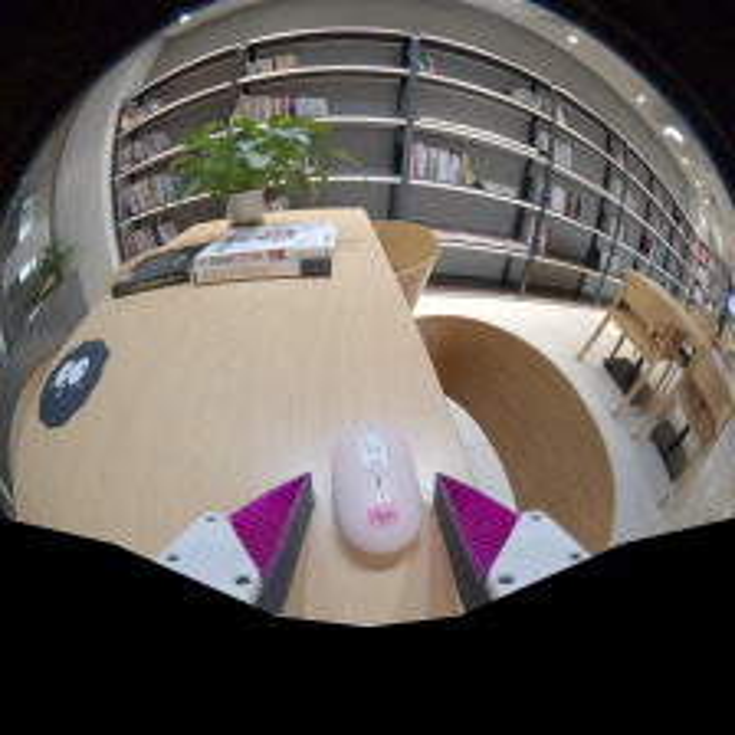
Tell me how far it is between pixel (585, 352) and pixel (401, 152). (in meters)
Going straight from pixel (585, 352) to pixel (401, 152) covers 1.85m.
Tell me how far it is between pixel (467, 195) and pixel (585, 277). (in meters)
Going straight from pixel (467, 195) to pixel (585, 277) covers 1.67m.
Tell me how far it is between pixel (566, 300) and pixel (316, 451). (in meters)
Going straight from pixel (566, 300) to pixel (316, 451) covers 2.91m.
What depth would a depth sensor at the camera report for pixel (467, 195), in meters?
Pixel (467, 195) sits 1.86m from the camera.
Say the depth of pixel (585, 352). (in meters)
In camera coordinates, pixel (585, 352) has a depth of 1.55m.
which is deeper pixel (585, 277) or pixel (316, 451)
Looking at pixel (585, 277) and pixel (316, 451), the one further back is pixel (585, 277).
What's the range from the camera to pixel (401, 152), in meters?
Pixel (401, 152) has a depth from the camera of 1.52m.
